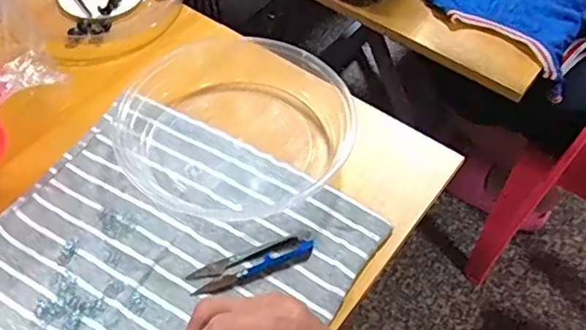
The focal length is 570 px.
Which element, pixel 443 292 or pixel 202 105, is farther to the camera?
pixel 443 292

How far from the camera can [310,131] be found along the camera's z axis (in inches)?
21.18

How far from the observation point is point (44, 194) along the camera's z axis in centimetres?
48.9

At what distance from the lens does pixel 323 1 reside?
736 mm

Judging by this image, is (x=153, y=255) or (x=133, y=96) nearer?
(x=153, y=255)

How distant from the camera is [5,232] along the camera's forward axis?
1.518ft

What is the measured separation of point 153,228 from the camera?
473 mm

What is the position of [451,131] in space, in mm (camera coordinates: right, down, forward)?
(269, -57, 973)

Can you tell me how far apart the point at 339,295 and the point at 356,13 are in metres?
0.40

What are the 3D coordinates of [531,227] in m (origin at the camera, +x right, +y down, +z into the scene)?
(0.461, 0.121, 1.105)

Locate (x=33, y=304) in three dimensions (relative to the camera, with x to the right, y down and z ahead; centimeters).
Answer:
(-19.6, 10.6, 43.3)

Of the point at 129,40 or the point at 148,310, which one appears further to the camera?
the point at 129,40

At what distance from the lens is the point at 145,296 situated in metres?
0.44

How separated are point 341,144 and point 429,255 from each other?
2.075 feet

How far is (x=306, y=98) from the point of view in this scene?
0.56 metres

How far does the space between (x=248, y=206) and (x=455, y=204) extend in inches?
29.34

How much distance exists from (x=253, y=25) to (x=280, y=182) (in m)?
1.07

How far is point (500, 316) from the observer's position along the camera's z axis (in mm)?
1012

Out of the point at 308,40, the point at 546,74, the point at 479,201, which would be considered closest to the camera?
the point at 546,74

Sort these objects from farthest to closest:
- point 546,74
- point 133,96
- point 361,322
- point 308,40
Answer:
1. point 308,40
2. point 361,322
3. point 546,74
4. point 133,96

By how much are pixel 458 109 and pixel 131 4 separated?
512 millimetres

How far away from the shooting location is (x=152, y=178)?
1.648 feet

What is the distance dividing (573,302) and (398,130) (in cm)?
68.6
